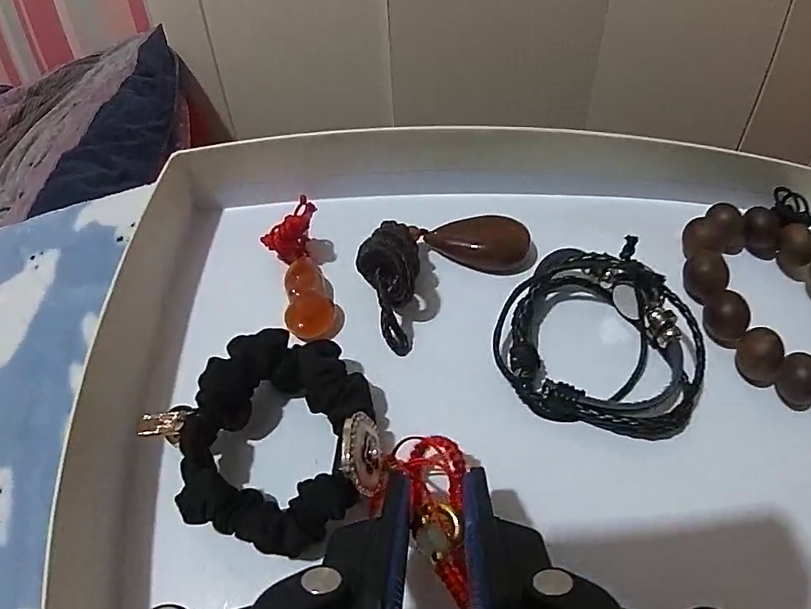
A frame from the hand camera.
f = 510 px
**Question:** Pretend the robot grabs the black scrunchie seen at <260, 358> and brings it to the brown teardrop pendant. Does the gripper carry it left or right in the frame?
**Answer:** Right.

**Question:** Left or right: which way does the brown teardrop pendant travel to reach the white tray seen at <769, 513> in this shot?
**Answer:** Right.

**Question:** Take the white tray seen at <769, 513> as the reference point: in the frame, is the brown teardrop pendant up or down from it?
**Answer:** Up.

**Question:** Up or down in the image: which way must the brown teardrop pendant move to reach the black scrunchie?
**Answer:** Down.

